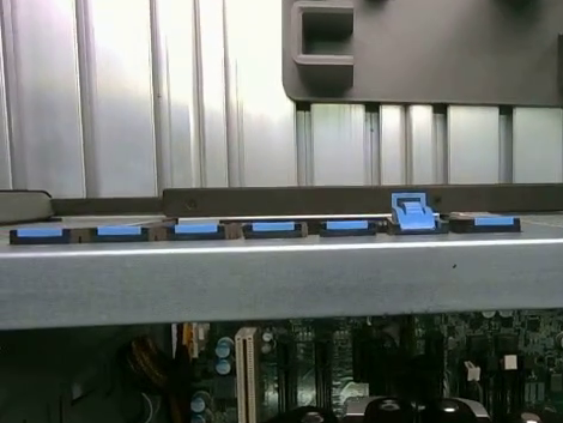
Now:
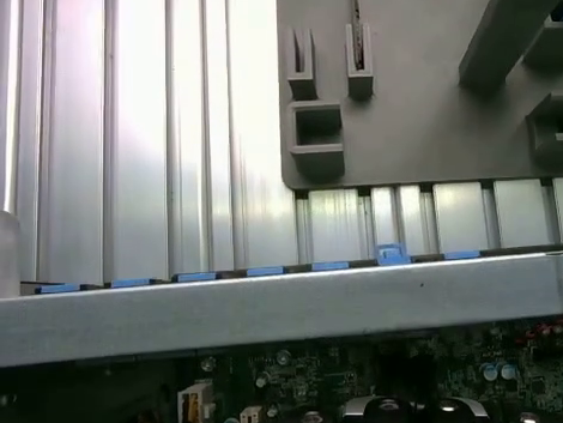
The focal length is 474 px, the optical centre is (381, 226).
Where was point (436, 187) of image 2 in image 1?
[451, 109]
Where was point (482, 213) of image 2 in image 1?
[497, 141]
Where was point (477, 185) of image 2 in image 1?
[495, 109]
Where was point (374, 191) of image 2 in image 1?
[383, 107]
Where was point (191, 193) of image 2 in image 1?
[180, 96]
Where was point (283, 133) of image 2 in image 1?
[285, 34]
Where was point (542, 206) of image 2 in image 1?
[560, 138]
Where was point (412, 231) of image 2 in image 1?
[421, 154]
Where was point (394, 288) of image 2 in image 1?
[423, 268]
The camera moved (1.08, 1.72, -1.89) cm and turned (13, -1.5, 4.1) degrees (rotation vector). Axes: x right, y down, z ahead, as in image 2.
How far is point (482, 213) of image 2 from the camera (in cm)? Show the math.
In image 1: (497, 141)
Lens distortion: small
Corrected for the turn = (497, 141) rotated by (-13, 1.5, -4.1) degrees = (506, 241)
Shift in y = 241 − 213 = 28 px
Pixels from centre = 241 − 226 = 15 px
Depth = (focal length × move down − pixels from centre × move ahead) ÷ shift = (474 × 1.72 − 15 × (-1.89)) ÷ 28 = (815.28 − (-28.35)) ÷ 28 = 843.63 ÷ 28 = 30.1 cm
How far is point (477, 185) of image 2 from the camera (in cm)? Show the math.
In image 1: (495, 109)
Lens distortion: small
Corrected for the turn = (495, 109) rotated by (-13, 1.5, -4.1) degrees = (500, 210)
Shift in y = 210 − 185 = 25 px
Pixels from centre = 210 − 226 = -16 px
Depth = (focal length × move down − pixels from centre × move ahead) ÷ shift = (474 × 1.72 − (-16) × (-1.89)) ÷ 25 = (815.28 − 30.24) ÷ 25 = 785.04 ÷ 25 = 31.4 cm
